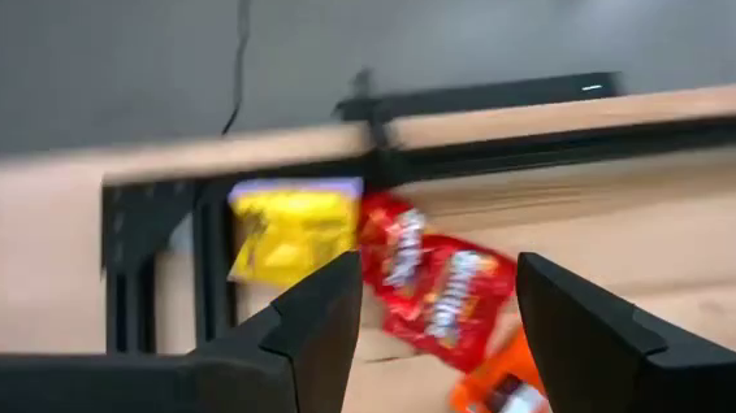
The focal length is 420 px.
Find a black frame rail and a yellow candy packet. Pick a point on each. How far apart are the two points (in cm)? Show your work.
Black frame rail: at (147, 205), depth ≈ 26.5 cm
Yellow candy packet: at (297, 214), depth ≈ 26.1 cm
Difference in the image plane ≈ 9.6 cm
Depth difference = 26.5 − 26.1 = 0.4 cm
Total distance = √(difference in the image plane² + depth difference²) = √(9.6² + 0.4²) = 9.6 cm
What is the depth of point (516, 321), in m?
0.273
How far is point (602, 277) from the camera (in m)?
0.278
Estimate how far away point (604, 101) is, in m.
0.286
